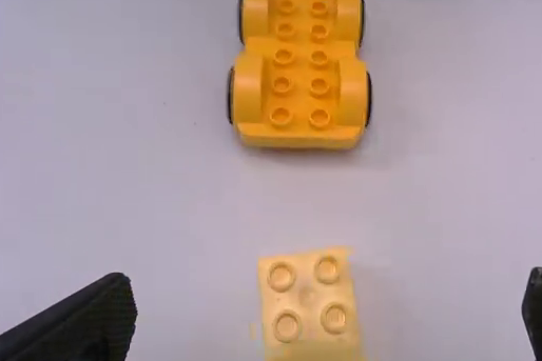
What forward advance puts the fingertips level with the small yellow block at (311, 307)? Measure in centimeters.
2.9 centimeters in the pointing direction.
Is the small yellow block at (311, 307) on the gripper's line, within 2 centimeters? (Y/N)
N.
